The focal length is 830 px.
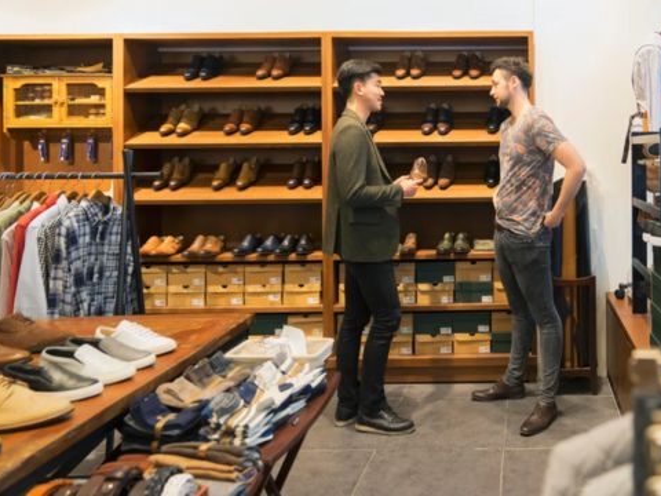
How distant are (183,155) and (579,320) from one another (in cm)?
257

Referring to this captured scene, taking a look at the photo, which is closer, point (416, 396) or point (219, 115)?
point (416, 396)

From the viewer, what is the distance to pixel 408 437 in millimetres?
3699

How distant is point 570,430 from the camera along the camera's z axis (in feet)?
12.1

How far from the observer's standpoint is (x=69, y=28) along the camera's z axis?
16.6ft

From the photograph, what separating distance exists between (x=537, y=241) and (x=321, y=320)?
155 cm

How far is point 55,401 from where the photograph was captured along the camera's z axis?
68.7 inches

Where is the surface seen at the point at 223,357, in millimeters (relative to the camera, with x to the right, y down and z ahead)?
(-295, 303, 2316)

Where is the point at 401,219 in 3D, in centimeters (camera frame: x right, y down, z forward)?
(43, -17, 503)

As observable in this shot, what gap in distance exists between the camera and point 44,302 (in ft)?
10.9

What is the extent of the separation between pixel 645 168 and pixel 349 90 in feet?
5.04

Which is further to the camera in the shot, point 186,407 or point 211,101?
point 211,101

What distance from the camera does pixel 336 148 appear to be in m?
3.58

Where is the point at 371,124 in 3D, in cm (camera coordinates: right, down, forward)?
(24, -72, 485)

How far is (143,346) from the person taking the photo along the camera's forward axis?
2302mm

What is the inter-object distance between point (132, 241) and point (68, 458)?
174 centimetres

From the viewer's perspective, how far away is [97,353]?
212 cm

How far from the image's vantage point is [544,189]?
141 inches

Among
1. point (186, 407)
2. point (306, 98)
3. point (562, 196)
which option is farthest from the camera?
point (306, 98)

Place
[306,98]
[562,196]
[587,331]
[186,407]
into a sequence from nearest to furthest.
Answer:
[186,407] → [562,196] → [587,331] → [306,98]

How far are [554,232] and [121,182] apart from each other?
2.46 metres

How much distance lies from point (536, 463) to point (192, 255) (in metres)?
2.30

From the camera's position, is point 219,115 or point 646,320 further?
point 219,115
